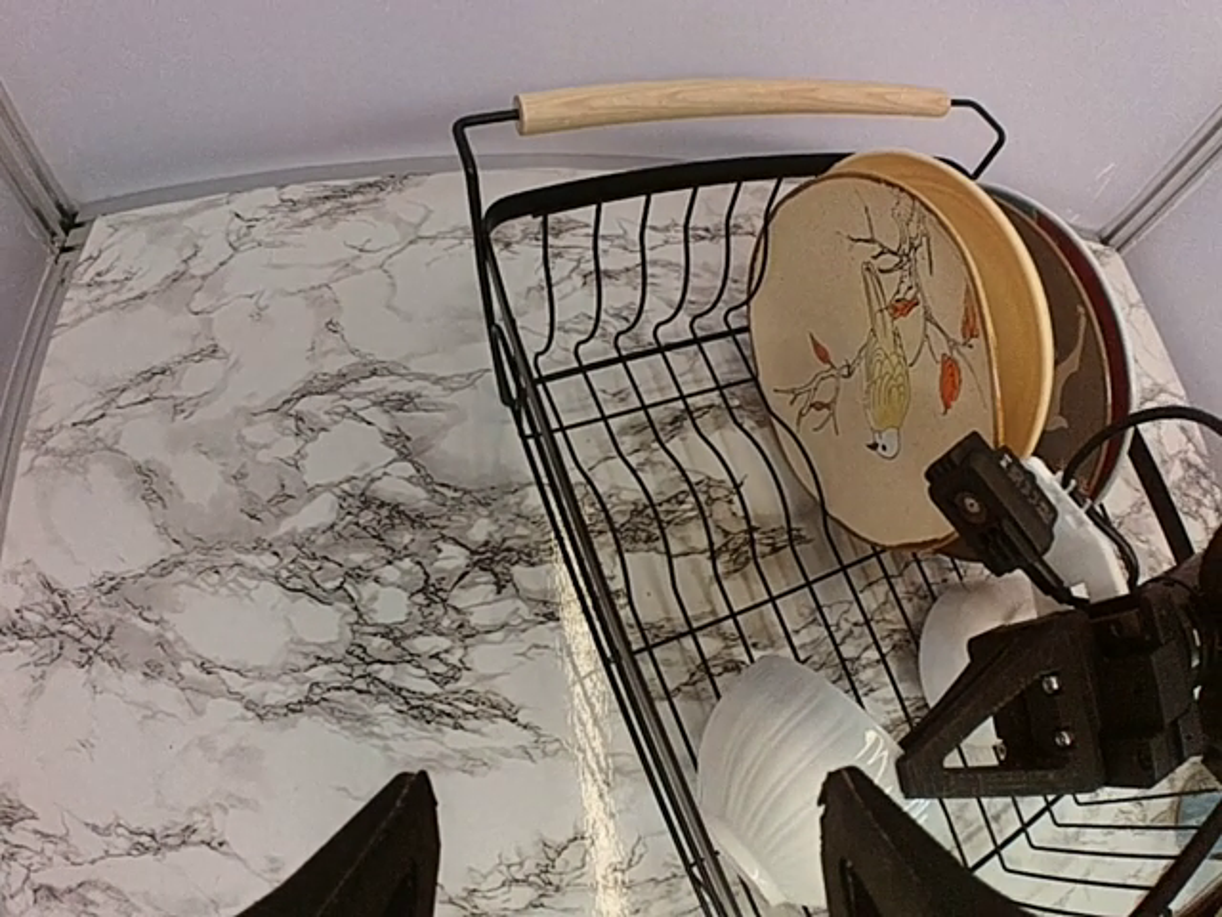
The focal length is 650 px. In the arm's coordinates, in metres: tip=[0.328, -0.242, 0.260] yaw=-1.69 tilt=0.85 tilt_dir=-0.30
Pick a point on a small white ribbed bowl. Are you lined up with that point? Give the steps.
Small white ribbed bowl: pixel (783, 726)
Where the gripper would land if it went straight down: (541, 760)
Error right in the picture ~ 0.077 m
Error up in the picture ~ 0.012 m
Picture right, in the arm's axes = (cos(yaw), sin(yaw)) = (cos(-1.69), sin(-1.69)) = (-0.119, -0.993)
Picture up, in the arm's axes = (-sin(yaw), cos(yaw)) = (0.993, -0.119)
Move = error right * picture right + error up * picture up = 0.077 * (-0.119, -0.993) + 0.012 * (0.993, -0.119) = (0.003, -0.078) m
Target = tip + move = (0.328, -0.242) + (0.003, -0.078) = (0.331, -0.320) m
Length of the move = sqrt(0.003**2 + (-0.078)**2) = 0.078 m
Lined up (within 0.02 m)? 0.078 >= 0.02, so no
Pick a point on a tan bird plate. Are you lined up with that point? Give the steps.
Tan bird plate: pixel (871, 329)
Where the gripper would land if it went straight down: (541, 760)
Error right in the picture ~ 0.152 m
Error up in the picture ~ 0.199 m
Picture right, in the arm's axes = (cos(yaw), sin(yaw)) = (cos(-1.69), sin(-1.69)) = (-0.119, -0.993)
Picture up, in the arm's axes = (-sin(yaw), cos(yaw)) = (0.993, -0.119)
Move = error right * picture right + error up * picture up = 0.152 * (-0.119, -0.993) + 0.199 * (0.993, -0.119) = (0.180, -0.175) m
Target = tip + move = (0.328, -0.242) + (0.180, -0.175) = (0.508, -0.417) m
Length of the move = sqrt(0.180**2 + (-0.175)**2) = 0.251 m
Lined up (within 0.02 m)? 0.251 >= 0.02, so no
